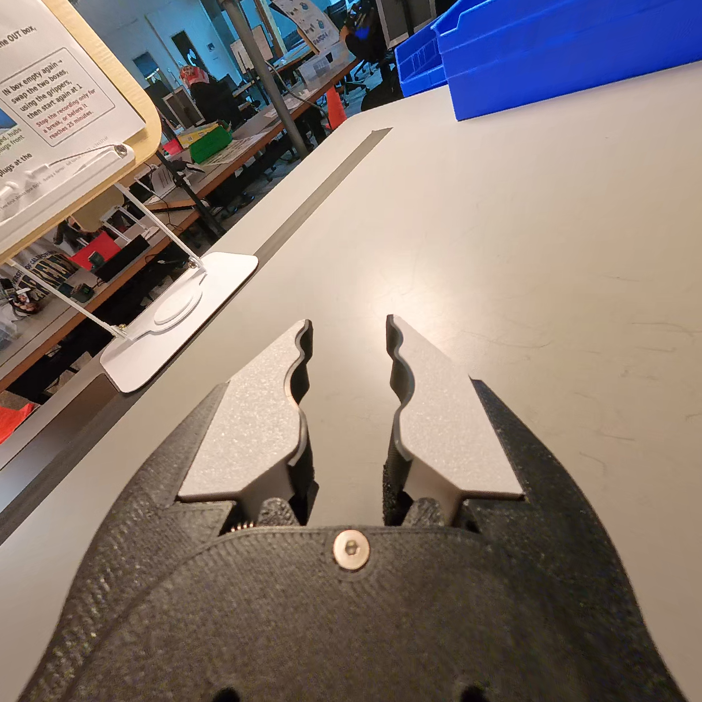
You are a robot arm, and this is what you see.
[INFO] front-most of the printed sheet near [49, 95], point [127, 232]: The printed sheet near [49, 95]
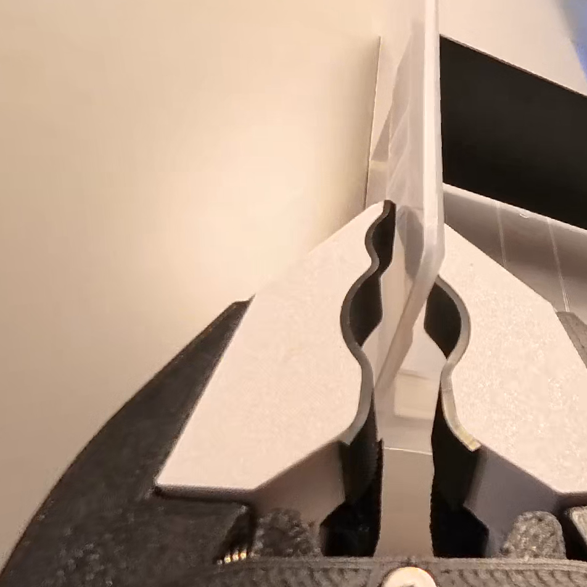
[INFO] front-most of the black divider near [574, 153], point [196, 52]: The black divider near [574, 153]
